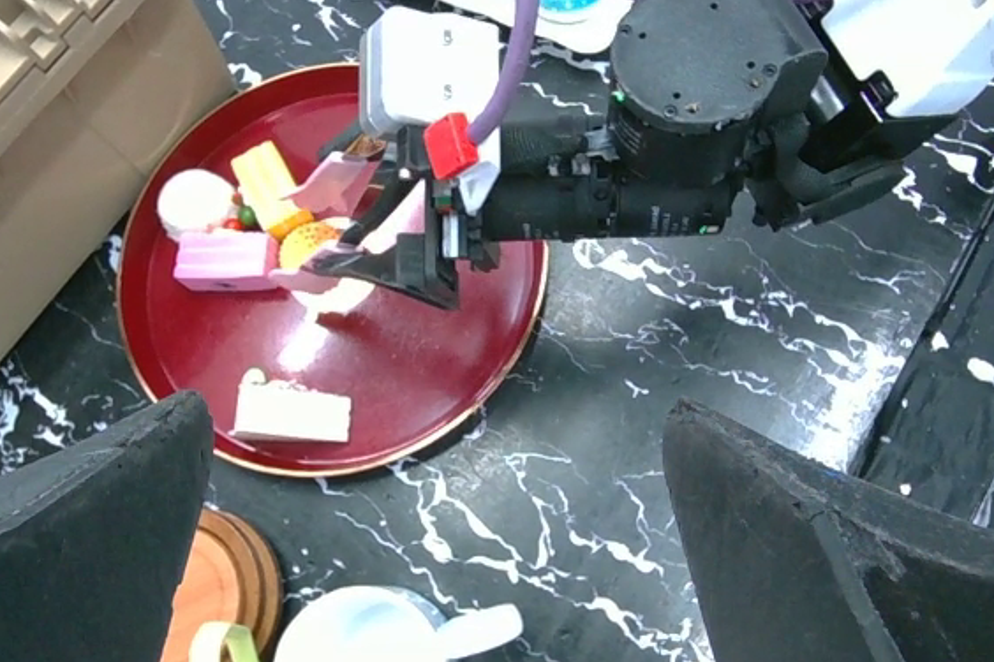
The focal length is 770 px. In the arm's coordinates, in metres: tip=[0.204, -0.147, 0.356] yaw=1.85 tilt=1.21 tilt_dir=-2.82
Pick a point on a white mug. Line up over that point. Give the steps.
White mug: at (374, 645)
Where the gripper would land: (503, 526)
Gap right in the image ≈ -0.063 m
Gap up in the image ≈ -0.063 m
Image right, in the arm's axes = (cos(yaw), sin(yaw)) = (cos(1.85), sin(1.85)) = (-0.276, 0.961)
Image up, in the arm's axes = (-sin(yaw), cos(yaw)) = (-0.961, -0.276)
Move = gap right × image right + gap up × image up = -0.063 × (-0.276, 0.961) + (-0.063) × (-0.961, -0.276) = (0.078, -0.043) m
New position = tip + move = (0.204, -0.147) + (0.078, -0.043) = (0.282, -0.190) m
Distance to move = √(0.078² + (-0.043)²) = 0.089 m
Lined up to begin with (within 0.02 m)? 0.089 ≥ 0.02, so no
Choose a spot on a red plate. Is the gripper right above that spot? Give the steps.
Red plate: at (411, 358)
Where the gripper would land: (503, 526)
Gap right in the image ≈ -0.059 m
Gap up in the image ≈ 0.109 m
Image right, in the arm's axes = (cos(yaw), sin(yaw)) = (cos(1.85), sin(1.85)) = (-0.276, 0.961)
Image up, in the arm's axes = (-sin(yaw), cos(yaw)) = (-0.961, -0.276)
Move = gap right × image right + gap up × image up = -0.059 × (-0.276, 0.961) + 0.109 × (-0.961, -0.276) = (-0.088, -0.087) m
New position = tip + move = (0.204, -0.147) + (-0.088, -0.087) = (0.116, -0.234) m
Distance to move = √((-0.088)² + (-0.087)²) = 0.124 m
Lined up (within 0.02 m)? 0.124 ≥ 0.02, so no
